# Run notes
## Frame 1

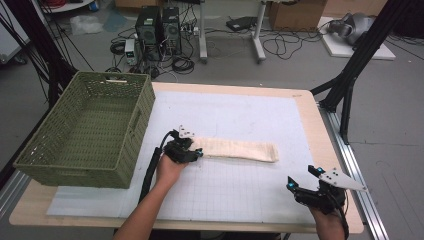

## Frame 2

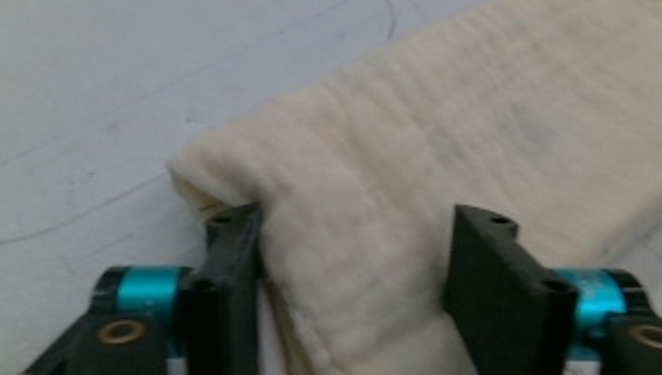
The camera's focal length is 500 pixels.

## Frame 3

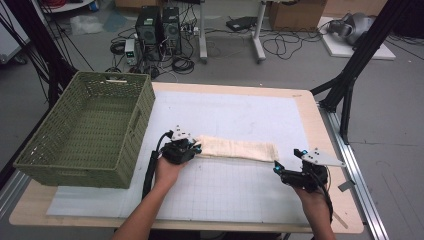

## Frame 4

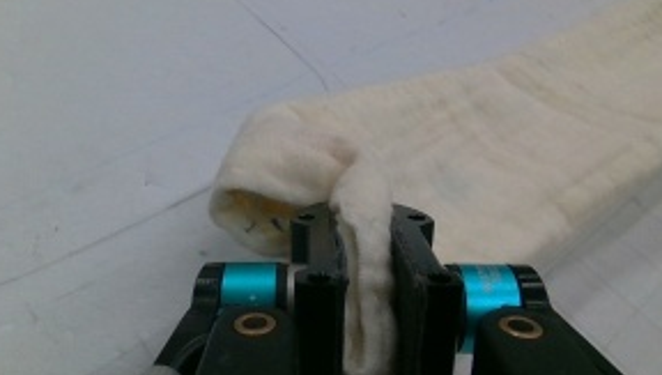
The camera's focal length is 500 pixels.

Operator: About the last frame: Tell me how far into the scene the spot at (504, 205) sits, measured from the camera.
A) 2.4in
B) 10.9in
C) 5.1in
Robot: C) 5.1in
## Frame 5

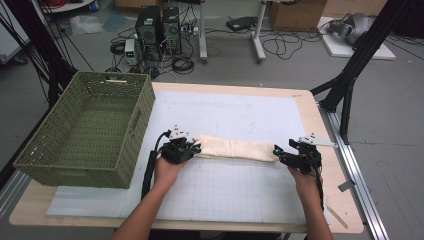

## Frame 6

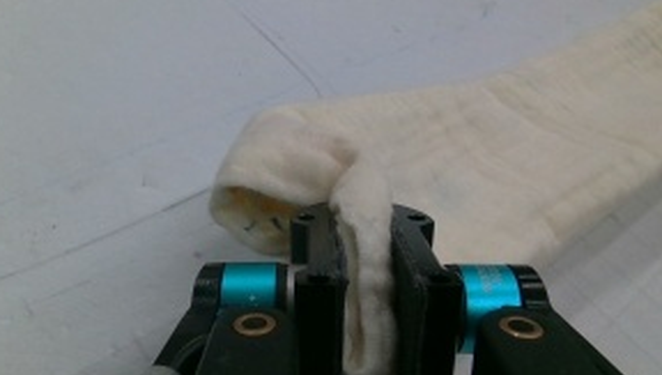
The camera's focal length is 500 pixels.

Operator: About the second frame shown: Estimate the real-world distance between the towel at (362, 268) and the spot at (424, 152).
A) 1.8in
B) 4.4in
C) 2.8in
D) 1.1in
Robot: D) 1.1in
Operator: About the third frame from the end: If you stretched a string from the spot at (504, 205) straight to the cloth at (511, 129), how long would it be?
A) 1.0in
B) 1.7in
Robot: B) 1.7in
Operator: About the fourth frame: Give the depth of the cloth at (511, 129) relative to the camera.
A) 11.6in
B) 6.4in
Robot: B) 6.4in
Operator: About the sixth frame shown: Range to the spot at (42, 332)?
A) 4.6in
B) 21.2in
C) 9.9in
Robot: A) 4.6in
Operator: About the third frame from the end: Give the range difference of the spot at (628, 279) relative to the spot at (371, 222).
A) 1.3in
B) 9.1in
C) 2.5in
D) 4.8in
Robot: C) 2.5in
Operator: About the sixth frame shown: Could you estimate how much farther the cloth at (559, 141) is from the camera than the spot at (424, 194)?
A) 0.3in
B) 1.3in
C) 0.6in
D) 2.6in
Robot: B) 1.3in
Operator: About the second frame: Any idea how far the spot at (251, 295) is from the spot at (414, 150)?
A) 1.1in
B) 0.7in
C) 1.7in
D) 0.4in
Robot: C) 1.7in
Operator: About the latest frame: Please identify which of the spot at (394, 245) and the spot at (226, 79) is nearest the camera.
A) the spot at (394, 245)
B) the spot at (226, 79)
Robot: A) the spot at (394, 245)
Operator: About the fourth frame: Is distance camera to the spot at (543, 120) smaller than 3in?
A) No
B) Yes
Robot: A) No
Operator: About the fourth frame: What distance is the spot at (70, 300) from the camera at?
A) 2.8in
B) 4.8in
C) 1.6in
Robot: B) 4.8in
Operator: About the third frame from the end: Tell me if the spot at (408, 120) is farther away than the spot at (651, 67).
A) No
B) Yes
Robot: A) No
